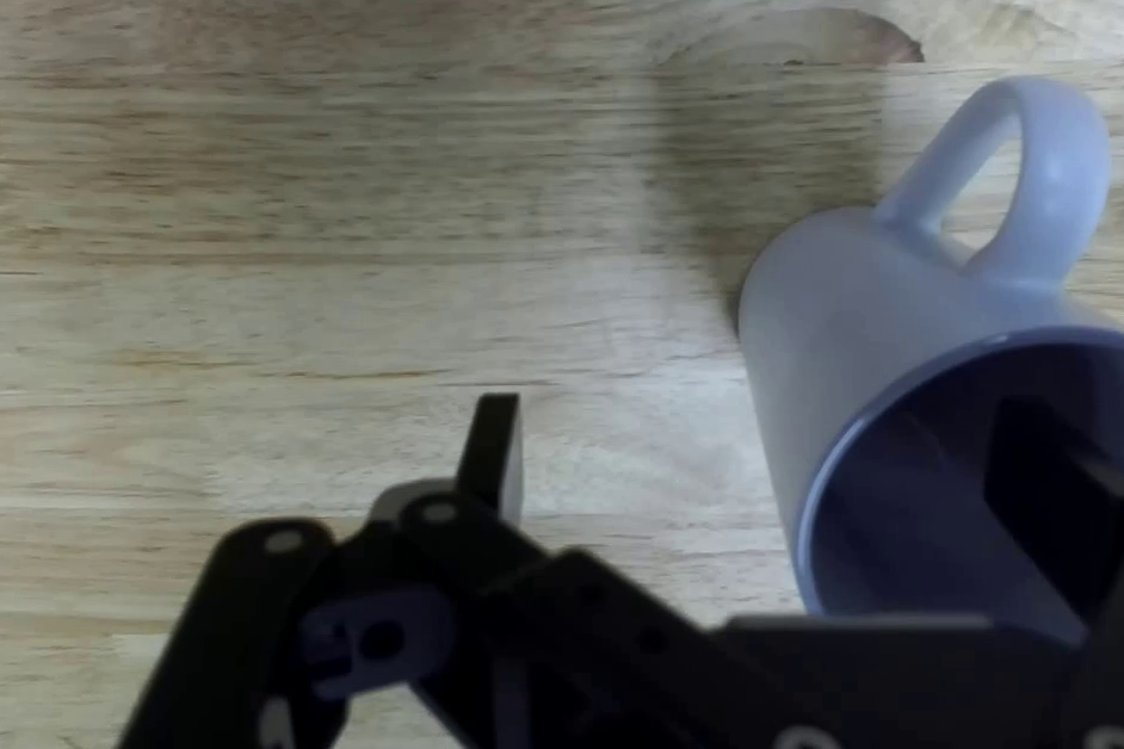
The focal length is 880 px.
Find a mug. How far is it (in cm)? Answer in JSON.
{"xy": [903, 327], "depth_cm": 16.8}
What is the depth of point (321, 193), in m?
0.272
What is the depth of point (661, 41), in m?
0.255
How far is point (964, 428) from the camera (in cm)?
25.3
